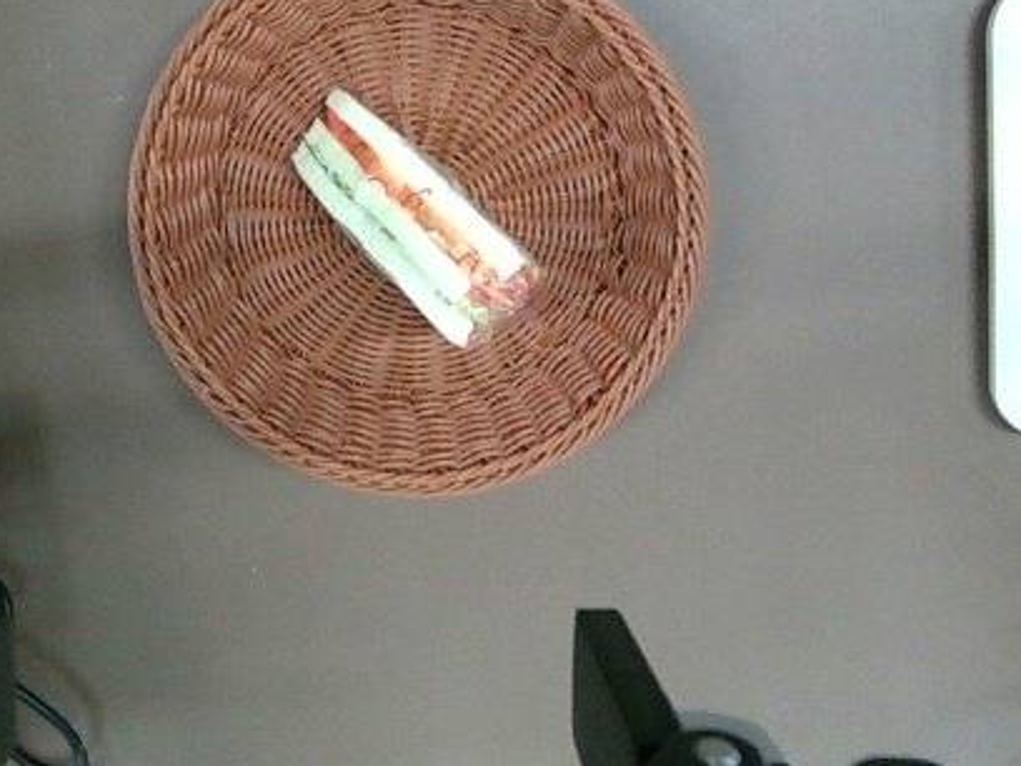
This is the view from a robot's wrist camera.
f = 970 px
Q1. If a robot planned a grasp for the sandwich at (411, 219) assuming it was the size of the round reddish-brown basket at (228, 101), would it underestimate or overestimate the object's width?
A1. overestimate

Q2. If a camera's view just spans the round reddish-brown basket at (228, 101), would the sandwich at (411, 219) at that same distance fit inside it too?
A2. yes

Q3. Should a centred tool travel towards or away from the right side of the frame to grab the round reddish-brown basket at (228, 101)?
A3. away from

